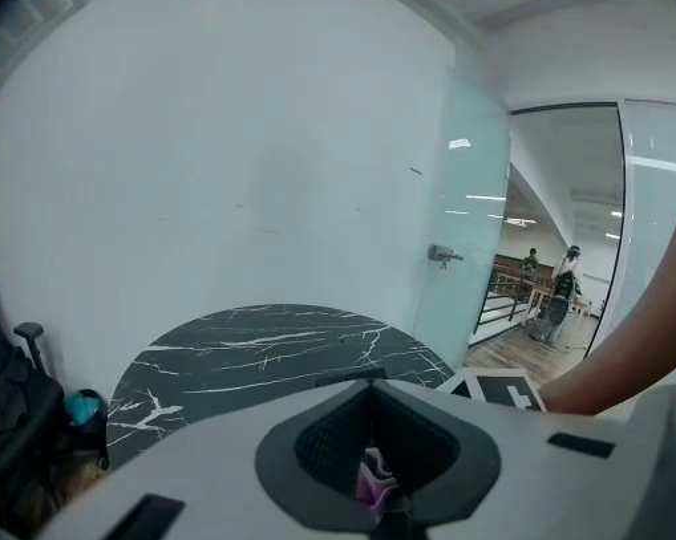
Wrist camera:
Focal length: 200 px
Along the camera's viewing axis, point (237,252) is 72.8 cm out.
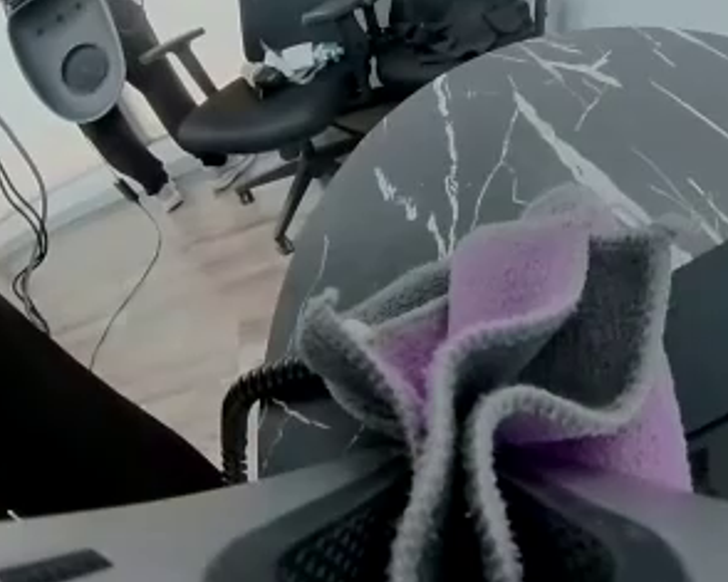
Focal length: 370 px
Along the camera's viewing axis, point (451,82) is 32.3 cm out.
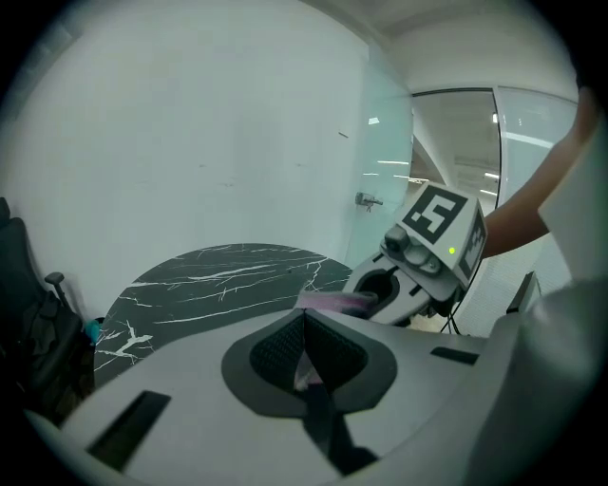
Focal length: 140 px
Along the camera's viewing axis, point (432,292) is 9.8 cm out.
